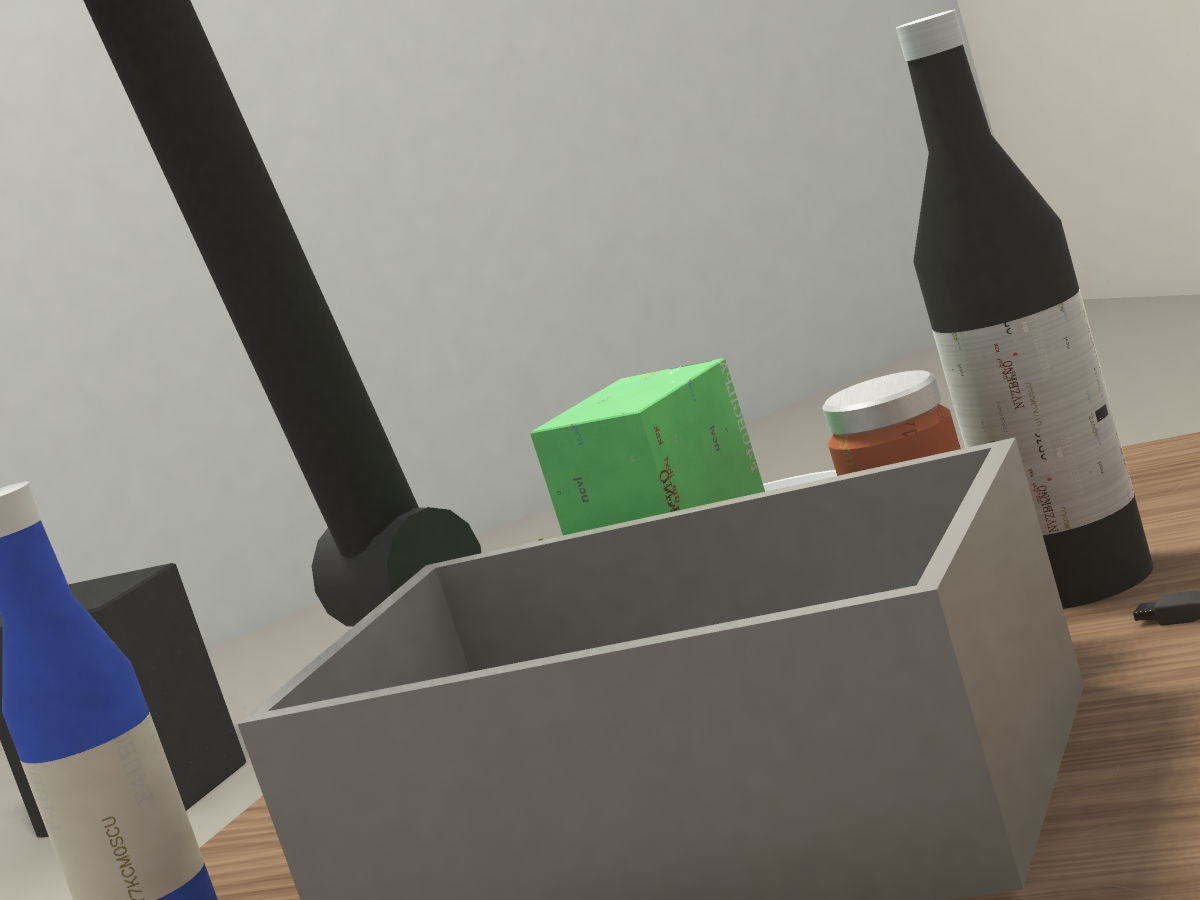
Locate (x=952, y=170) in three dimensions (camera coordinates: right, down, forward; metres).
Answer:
(0.174, -0.138, 1.066)

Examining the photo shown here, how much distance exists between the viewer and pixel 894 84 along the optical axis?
5.126m

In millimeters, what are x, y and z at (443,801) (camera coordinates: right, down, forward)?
(-63, 141, 870)

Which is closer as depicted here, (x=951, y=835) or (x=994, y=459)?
(x=951, y=835)

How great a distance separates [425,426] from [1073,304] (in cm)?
359.7

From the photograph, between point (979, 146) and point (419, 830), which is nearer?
point (419, 830)

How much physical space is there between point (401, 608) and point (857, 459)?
8.89 inches

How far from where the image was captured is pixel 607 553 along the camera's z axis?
3.376 feet

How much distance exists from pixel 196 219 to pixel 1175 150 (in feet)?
12.902

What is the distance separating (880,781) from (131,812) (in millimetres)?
346

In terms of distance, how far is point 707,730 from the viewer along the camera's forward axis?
2.702 feet

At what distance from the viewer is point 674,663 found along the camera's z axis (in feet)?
2.690

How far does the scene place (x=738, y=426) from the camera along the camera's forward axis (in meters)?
1.101

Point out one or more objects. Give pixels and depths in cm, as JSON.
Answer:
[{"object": "bottle", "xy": [1017, 327], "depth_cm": 106.1}]

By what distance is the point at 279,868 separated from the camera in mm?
1075

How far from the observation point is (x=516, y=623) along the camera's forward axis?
1055mm

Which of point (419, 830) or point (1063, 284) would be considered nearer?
point (419, 830)

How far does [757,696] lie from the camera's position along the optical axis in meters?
0.813
